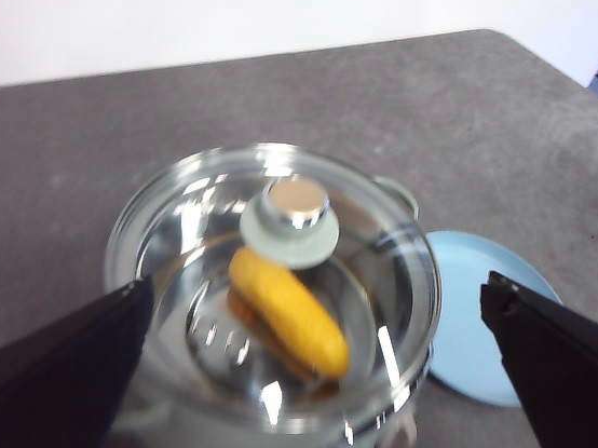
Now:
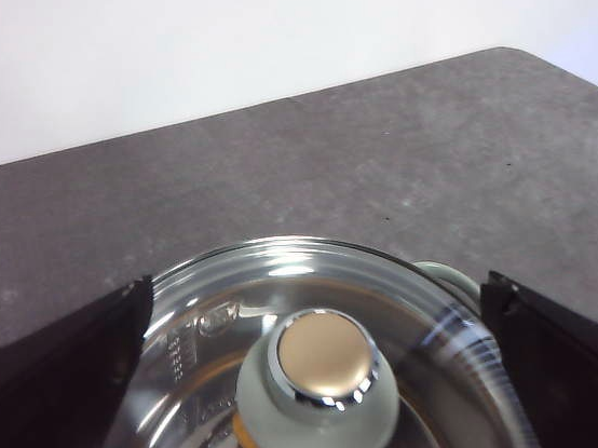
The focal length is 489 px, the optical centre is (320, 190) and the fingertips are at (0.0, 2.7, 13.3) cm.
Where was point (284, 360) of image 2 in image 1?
[272, 198]
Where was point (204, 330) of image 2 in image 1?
[214, 209]
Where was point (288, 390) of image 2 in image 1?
[273, 214]
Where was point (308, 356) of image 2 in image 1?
[287, 199]
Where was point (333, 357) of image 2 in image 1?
[301, 202]
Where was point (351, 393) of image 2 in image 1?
[309, 219]
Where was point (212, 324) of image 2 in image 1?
[220, 201]
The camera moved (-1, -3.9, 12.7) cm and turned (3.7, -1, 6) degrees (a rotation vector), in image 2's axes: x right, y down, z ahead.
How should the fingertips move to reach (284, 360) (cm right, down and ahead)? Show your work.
Same point in image 1: (272, 198)
Lens distortion: small
With the camera's turn undone = (272, 198) rotated by (-3.7, 1, -6) degrees = (283, 234)
Shift in y = 234 - 360 = -126 px
Pixels from centre = 234 - 190 = 44 px
Depth = (focal length * move down - pixels from centre * move ahead) / shift = (489 * (-3.9) - 44 * 12.7) / (-126) = (-1907.1 - 558.8) / (-126) = -2465.9 / (-126) = 19.6 cm
Right of the camera = (x - centre x) * depth / focal length = (284 - 320) * 19.6 / 489 = -1.4 cm
Down from the camera = (y - centre y) * depth / focal length = (360 - 190) * 19.6 / 489 = 6.8 cm
Offset = (right, down, depth) - fingertips = (-1.4, 6.8, 19.6) - (0.0, 2.7, 13.3) = (-1.4, 4.1, 6.3) cm
Between the fingers? no
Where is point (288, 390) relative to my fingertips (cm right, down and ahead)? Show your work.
Same point in image 1: (273, 214)
Lens distortion: small
With the camera's turn undone = (273, 214) rotated by (-3.7, 1, -6) degrees = (286, 250)
Shift in y = 250 - 390 = -140 px
Pixels from centre = 250 - 190 = 60 px
Depth = (focal length * move down - pixels from centre * move ahead) / shift = (489 * (-3.9) - 60 * 12.7) / (-140) = (-1907.1 - 762) / (-140) = -2669.1 / (-140) = 19.1 cm
Right of the camera = (x - centre x) * depth / focal length = (288 - 320) * 19.1 / 489 = -1.2 cm
Down from the camera = (y - centre y) * depth / focal length = (390 - 190) * 19.1 / 489 = 7.8 cm
Offset = (right, down, depth) - fingertips = (-1.2, 7.8, 19.1) - (0.0, 2.7, 13.3) = (-1.2, 5.1, 5.8) cm
Between the fingers? no
